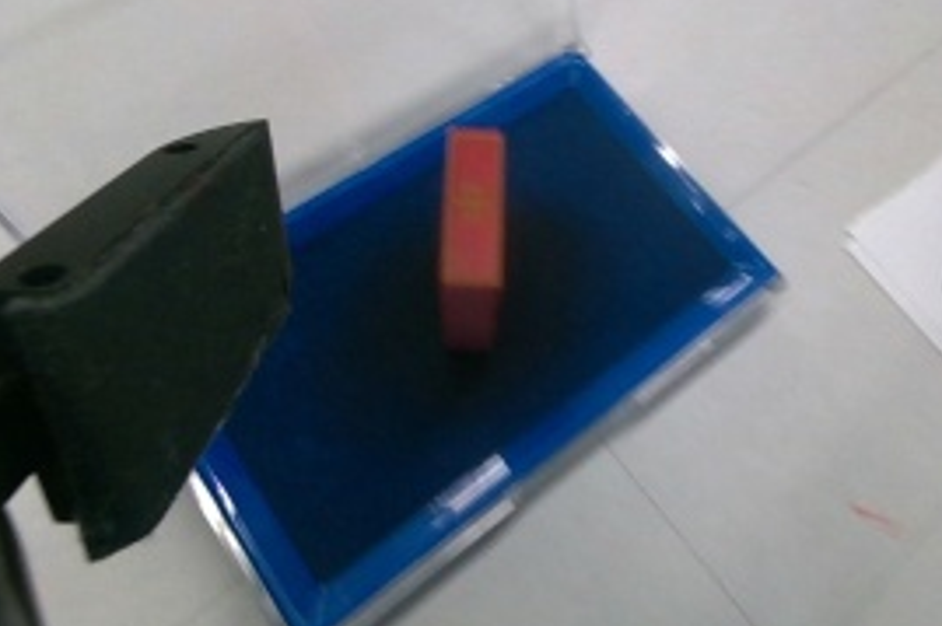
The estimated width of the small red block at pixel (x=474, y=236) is 0.013 m.
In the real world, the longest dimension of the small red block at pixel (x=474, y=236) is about 0.049 m.
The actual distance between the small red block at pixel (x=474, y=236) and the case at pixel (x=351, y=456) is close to 0.055 m.
